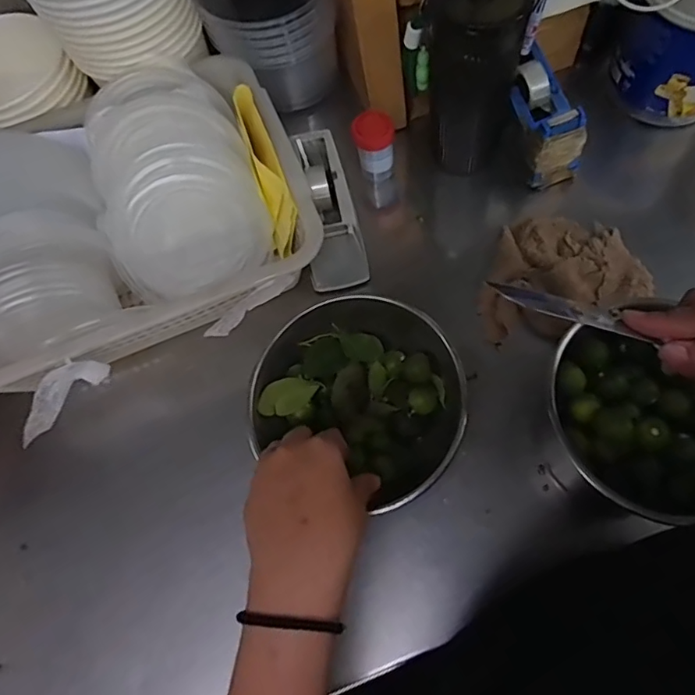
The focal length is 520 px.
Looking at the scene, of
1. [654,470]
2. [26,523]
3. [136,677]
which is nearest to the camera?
[654,470]

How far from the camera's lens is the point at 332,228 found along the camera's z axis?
448 millimetres

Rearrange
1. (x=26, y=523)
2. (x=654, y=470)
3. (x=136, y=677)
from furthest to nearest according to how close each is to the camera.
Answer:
(x=26, y=523) → (x=136, y=677) → (x=654, y=470)

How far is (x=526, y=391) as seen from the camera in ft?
1.516

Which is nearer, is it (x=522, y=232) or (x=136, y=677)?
(x=136, y=677)

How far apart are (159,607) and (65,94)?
0.496 m

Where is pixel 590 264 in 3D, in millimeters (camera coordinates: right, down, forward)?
(227, -78, 459)

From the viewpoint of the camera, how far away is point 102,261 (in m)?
0.483

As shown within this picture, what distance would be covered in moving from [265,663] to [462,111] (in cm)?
48.8

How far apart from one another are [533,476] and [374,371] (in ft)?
0.537

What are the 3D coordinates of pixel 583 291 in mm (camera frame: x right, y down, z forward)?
(215, -52, 451)

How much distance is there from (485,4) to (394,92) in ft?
0.493

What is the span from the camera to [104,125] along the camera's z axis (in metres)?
0.476

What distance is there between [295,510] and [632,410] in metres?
0.267

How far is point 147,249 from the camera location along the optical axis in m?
0.492

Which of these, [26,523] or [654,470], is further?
[26,523]

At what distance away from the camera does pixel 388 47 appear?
464 millimetres

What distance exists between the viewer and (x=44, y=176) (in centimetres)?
45.9

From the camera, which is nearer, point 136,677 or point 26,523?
point 136,677

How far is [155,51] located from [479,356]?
42.8cm

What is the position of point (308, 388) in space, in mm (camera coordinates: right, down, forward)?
(-31, 32, 447)

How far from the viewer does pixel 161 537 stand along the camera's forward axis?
0.500 metres

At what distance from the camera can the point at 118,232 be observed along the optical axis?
48.3 cm
